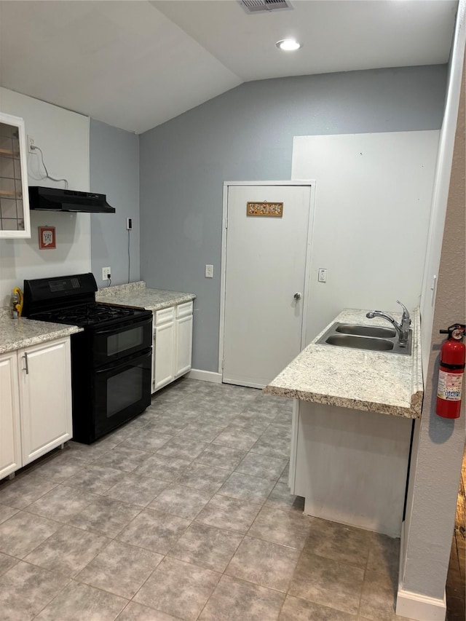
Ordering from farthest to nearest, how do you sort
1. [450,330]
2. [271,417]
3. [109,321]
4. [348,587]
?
[271,417]
[109,321]
[348,587]
[450,330]

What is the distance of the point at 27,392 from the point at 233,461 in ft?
4.45

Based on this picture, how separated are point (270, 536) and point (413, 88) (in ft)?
10.8

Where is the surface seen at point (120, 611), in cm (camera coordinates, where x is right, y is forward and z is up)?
(-45, 182, -120)

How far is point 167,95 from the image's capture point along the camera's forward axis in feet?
12.5

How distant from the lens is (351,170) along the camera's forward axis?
12.4 feet

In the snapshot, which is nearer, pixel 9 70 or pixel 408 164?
pixel 9 70

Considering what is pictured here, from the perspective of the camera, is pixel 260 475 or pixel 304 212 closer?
pixel 260 475

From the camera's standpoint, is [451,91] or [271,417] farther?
[271,417]

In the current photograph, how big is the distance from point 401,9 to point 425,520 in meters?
2.71

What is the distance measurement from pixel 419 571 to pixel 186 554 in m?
1.02

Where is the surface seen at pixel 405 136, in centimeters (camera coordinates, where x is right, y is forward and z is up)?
(134, 357, 135)

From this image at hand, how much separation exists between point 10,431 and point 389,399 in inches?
79.8

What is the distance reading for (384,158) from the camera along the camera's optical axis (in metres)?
3.65

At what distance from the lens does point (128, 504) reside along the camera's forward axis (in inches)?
99.7

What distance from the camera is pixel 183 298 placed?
14.1 ft

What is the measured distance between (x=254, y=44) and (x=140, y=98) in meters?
1.04

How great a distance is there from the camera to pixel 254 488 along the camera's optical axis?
107 inches

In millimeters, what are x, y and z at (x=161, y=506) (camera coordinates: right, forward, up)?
(-394, 2521, -1077)

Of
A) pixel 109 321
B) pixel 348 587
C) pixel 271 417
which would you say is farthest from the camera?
pixel 271 417

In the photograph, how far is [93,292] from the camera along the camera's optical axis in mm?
3814

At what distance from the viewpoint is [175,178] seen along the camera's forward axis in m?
4.39

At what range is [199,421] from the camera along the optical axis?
3.64 m
